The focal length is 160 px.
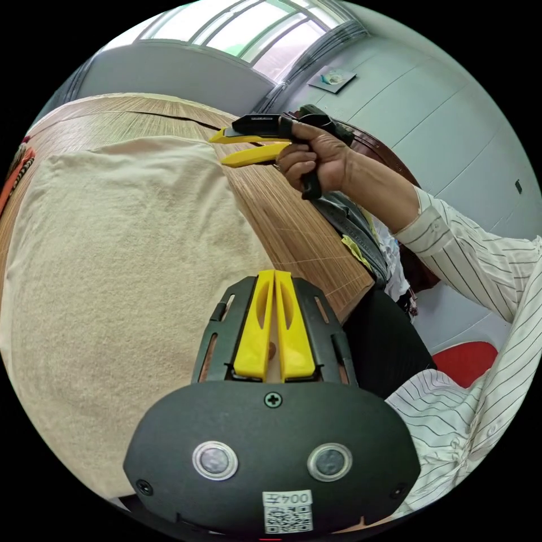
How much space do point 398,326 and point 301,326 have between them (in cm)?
46.2

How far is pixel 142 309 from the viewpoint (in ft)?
0.31

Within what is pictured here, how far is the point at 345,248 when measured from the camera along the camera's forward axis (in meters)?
0.50

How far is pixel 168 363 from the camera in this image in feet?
0.29

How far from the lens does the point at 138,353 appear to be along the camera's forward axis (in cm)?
7.7

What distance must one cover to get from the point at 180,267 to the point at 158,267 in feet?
0.07

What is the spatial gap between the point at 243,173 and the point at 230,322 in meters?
0.40

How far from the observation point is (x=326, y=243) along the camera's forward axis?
1.370 ft

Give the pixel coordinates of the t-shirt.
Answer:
(124,243)

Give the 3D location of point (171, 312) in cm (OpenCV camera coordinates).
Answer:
(-7.9, 2.9, 11.0)

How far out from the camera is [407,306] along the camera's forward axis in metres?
0.84

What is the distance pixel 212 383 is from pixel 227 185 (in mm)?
258

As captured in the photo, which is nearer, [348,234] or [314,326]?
[314,326]

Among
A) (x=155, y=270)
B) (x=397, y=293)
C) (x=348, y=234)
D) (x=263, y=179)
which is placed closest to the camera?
(x=155, y=270)

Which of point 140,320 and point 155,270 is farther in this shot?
point 155,270

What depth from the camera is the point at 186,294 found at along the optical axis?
12.6cm

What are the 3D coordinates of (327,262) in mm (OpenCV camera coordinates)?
(128, -31, 354)

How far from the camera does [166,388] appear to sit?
0.246 ft
